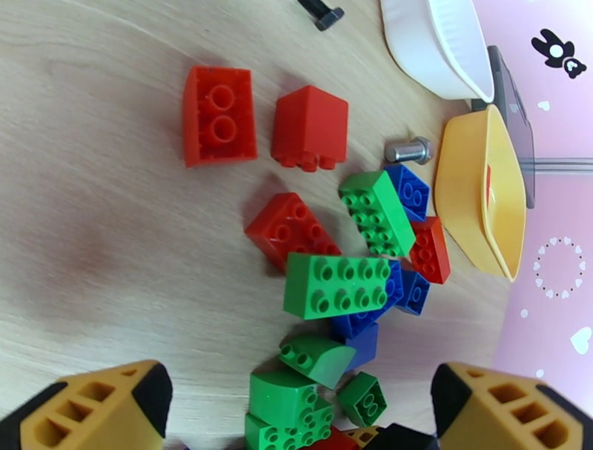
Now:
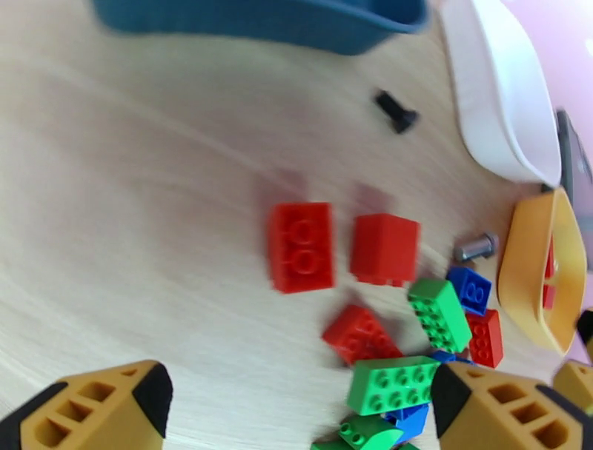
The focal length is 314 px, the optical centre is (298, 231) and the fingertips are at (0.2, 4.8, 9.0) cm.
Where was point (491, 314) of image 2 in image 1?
[433, 221]
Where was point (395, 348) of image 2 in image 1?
[332, 243]
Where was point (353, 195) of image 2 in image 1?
[274, 79]
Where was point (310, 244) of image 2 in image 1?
[228, 111]
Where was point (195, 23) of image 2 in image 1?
out of view
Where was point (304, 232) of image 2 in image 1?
[222, 98]
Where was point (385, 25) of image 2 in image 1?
out of view
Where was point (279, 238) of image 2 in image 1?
[194, 107]
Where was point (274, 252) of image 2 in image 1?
[188, 125]
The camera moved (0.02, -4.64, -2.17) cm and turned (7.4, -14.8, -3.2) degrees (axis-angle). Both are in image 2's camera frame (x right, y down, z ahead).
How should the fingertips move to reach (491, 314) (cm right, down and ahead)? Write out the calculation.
In image 1: (433, 221)
Lens distortion: too large to triangulate
Estimated depth ≈ 23.4 cm
Right of the camera ≈ 17.5 cm
Down from the camera ≈ 7.6 cm
Offset = (right, down, depth) - fingertips = (17.5, 7.6, 23.4) - (0.2, 4.8, 9.0) = (17.3, 2.8, 14.4) cm
Between the fingers? no
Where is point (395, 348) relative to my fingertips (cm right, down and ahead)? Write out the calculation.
In image 1: (332, 243)
Lens distortion: too large to triangulate
Estimated depth ≈ 19.5 cm
Right of the camera ≈ 6.6 cm
Down from the camera ≈ 8.0 cm
Offset = (right, down, depth) - fingertips = (6.6, 8.0, 19.5) - (0.2, 4.8, 9.0) = (6.4, 3.2, 10.5) cm
Between the fingers? no
